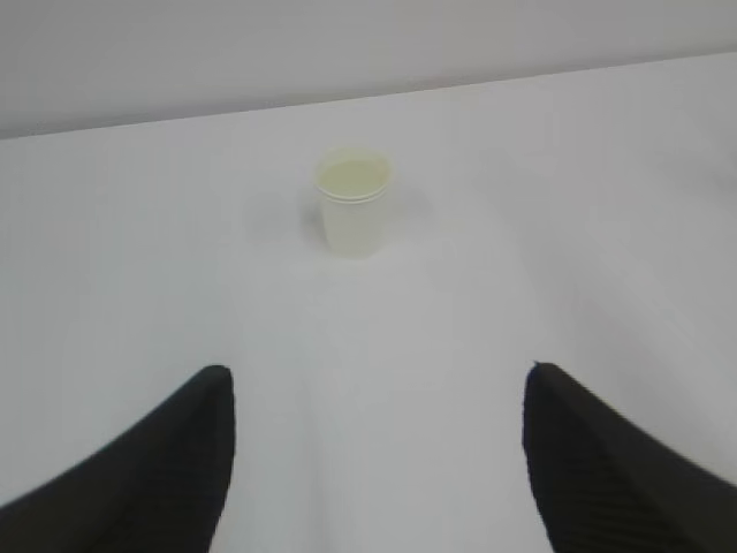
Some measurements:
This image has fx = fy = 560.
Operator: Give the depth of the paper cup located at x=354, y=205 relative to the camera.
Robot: It's roughly 43.4 cm from the lens.
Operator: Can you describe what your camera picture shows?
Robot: A pale, cup-shaped object with a yellowish top sits on a plain white surface, with two dark gripper fingers at the bottom edge of the view.
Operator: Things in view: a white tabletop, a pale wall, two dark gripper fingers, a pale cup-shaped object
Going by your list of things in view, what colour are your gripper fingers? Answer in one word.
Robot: Dark
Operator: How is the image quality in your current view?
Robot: Soft, hazy and low in contrast
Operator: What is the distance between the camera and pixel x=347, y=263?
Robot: Roughly 48.6 cm.
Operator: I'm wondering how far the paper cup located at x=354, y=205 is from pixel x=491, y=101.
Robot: 31.7 cm
